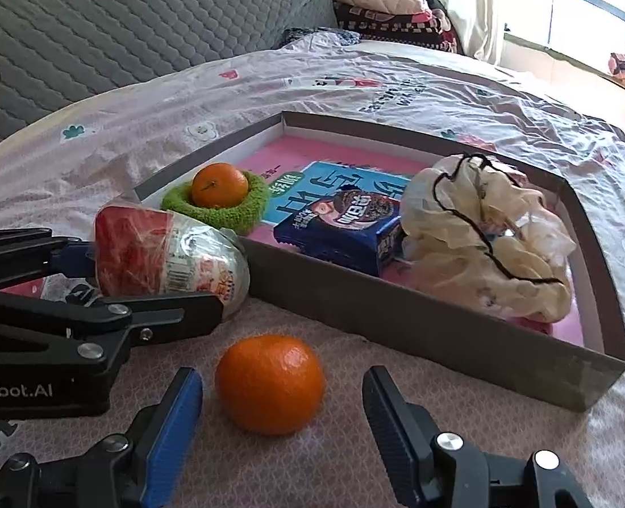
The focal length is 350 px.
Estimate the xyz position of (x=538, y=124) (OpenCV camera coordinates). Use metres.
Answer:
(0.399, -0.234, 0.490)

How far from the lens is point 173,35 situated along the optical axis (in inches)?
30.22

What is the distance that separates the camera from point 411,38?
155.1 cm

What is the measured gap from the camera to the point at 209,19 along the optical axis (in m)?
0.86

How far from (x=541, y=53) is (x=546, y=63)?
0.265 feet

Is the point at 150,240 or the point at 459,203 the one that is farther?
the point at 459,203

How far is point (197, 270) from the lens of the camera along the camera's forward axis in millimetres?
137

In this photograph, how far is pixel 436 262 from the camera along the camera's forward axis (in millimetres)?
147

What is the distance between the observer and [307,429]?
0.12 m

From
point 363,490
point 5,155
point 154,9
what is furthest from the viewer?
point 154,9

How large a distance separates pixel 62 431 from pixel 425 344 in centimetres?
16.8

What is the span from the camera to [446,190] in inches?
6.51

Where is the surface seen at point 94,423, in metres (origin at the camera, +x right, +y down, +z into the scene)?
(-0.094, 0.072, 0.116)

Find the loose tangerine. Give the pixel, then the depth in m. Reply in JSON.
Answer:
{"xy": [269, 384], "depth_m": 0.109}

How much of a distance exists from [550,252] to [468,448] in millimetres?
105

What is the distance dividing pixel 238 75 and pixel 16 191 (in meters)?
0.44

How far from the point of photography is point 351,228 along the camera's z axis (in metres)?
0.18

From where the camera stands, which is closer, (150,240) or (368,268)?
(150,240)
